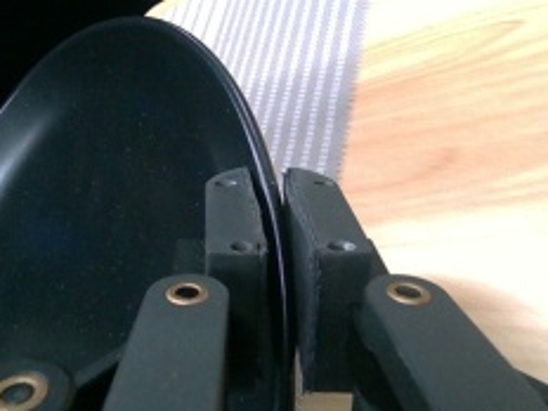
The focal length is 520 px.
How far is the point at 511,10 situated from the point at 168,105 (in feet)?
0.562

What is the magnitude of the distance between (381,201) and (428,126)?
0.134ft

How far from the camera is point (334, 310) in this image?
0.077 m

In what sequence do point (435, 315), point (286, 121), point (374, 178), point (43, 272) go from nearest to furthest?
point (435, 315), point (43, 272), point (374, 178), point (286, 121)

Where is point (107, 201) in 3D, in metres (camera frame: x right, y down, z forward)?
(-0.057, -0.001, 0.171)

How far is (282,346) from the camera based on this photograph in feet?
0.280

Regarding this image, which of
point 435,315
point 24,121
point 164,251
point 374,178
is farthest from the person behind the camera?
point 374,178

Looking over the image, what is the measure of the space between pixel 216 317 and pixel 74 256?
12.8 cm

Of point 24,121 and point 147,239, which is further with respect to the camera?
point 24,121

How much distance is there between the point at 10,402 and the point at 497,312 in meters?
0.174

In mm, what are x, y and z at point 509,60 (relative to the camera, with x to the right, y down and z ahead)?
(100, -63, 228)

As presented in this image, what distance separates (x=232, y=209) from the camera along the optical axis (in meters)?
0.086

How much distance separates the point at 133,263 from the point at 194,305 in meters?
0.095

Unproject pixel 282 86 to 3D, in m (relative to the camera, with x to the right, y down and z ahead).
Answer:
(0.005, -0.076, 0.327)

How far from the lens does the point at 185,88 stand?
0.146 m

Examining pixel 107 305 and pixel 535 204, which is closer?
pixel 107 305

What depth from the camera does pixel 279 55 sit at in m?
0.343

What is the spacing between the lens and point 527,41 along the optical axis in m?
0.225

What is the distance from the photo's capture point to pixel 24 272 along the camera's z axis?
190 millimetres

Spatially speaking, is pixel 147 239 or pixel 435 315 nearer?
pixel 435 315

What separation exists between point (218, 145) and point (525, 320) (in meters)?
0.124

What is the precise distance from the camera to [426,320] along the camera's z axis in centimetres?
6.5

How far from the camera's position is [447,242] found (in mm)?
212
